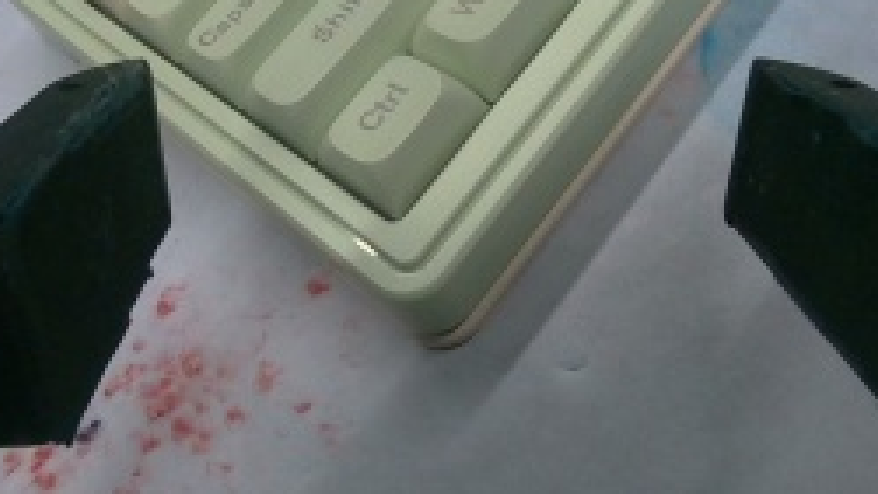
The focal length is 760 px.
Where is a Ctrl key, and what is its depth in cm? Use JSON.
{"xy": [397, 134], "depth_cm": 11.0}
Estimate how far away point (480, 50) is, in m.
0.113
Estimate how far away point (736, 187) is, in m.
0.097
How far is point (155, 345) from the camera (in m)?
0.142
